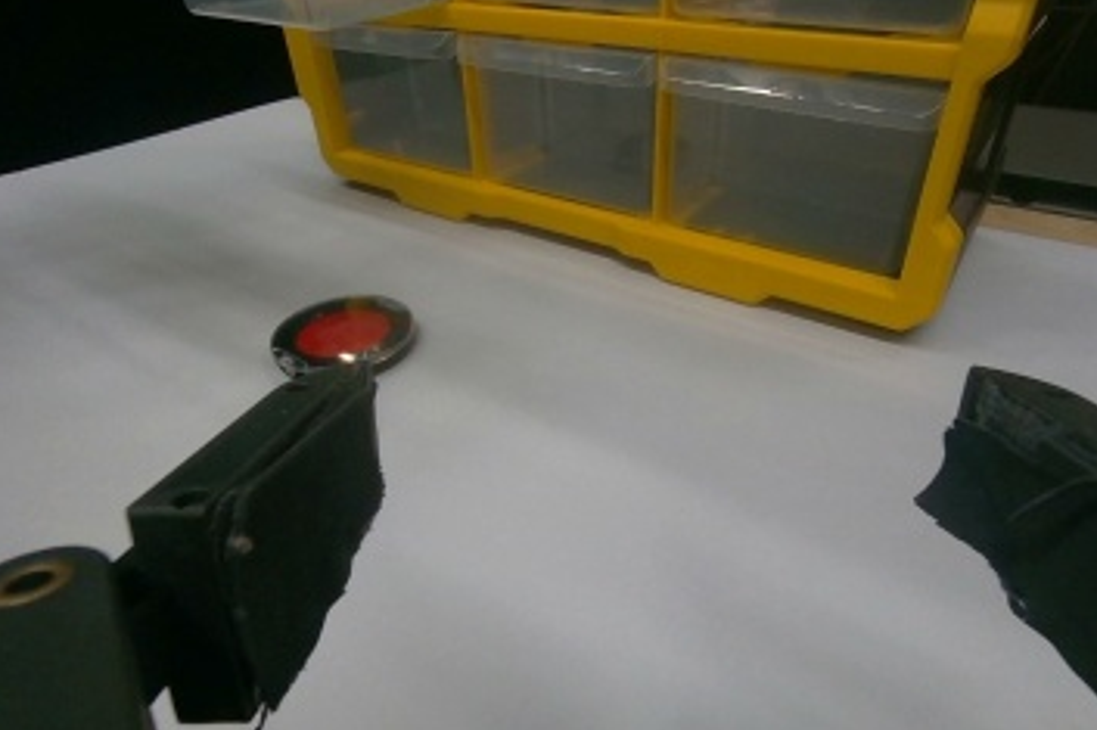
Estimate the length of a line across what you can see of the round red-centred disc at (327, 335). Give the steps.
Real span: about 6.1 cm
Edges: (274, 339), (413, 329)
Span in the image = sqrt((413 - 274)^2 + (339 - 329)^2) = 139 px
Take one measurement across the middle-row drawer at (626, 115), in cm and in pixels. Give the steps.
Real span: about 8.1 cm
Edges: (605, 207), (641, 50)
Span in the image = sqrt((641 - 605)^2 + (207 - 50)^2) = 161 px
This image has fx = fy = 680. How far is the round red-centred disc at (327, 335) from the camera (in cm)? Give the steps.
Depth = focal length * real span / span in the image = 680 * 6.1 / 139 = 29.8 cm
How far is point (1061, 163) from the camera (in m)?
1.031
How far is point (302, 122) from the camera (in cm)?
59.8
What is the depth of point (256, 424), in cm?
7.6
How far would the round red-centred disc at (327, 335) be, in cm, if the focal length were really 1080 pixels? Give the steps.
Depth = focal length * real span / span in the image = 1080 * 6.1 / 139 = 47.4 cm
